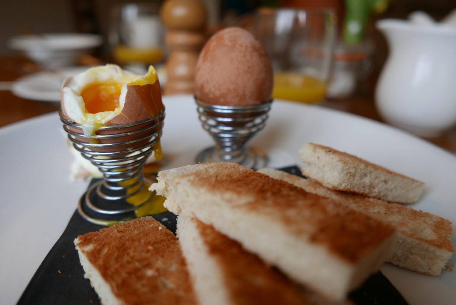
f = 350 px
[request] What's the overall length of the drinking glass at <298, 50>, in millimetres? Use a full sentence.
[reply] Physically, the drinking glass at <298, 50> is about 89 mm in length.
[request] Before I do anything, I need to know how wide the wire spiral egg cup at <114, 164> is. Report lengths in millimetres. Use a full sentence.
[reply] To fit around the wire spiral egg cup at <114, 164>, the fingers should spread 44 mm.
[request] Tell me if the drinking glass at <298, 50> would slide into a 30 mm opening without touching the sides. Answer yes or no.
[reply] no
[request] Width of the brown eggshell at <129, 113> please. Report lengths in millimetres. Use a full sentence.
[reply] The breadth of the brown eggshell at <129, 113> is about 46 mm.
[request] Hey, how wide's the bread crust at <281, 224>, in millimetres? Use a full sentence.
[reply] The real width of the bread crust at <281, 224> is roughly 26 mm.
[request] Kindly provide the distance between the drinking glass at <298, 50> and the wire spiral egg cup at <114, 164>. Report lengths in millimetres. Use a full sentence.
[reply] The straight-line distance between the drinking glass at <298, 50> and the wire spiral egg cup at <114, 164> is 241 mm.
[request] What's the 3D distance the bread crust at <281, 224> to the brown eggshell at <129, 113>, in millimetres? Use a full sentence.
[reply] The distance separating the bread crust at <281, 224> and the brown eggshell at <129, 113> is roughly 86 mm.
